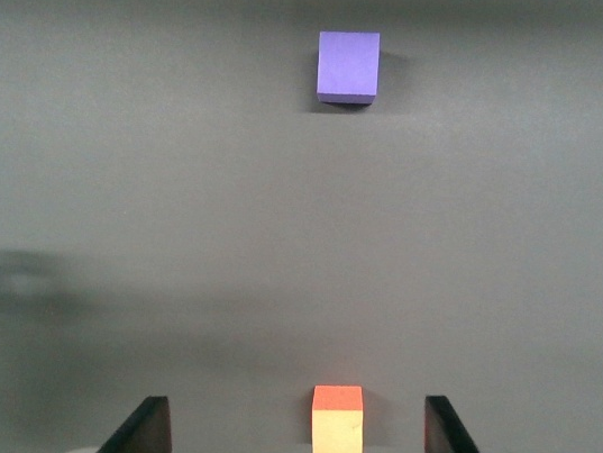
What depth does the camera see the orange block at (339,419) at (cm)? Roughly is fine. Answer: 51
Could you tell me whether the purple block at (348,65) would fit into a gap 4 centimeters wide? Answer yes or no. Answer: no
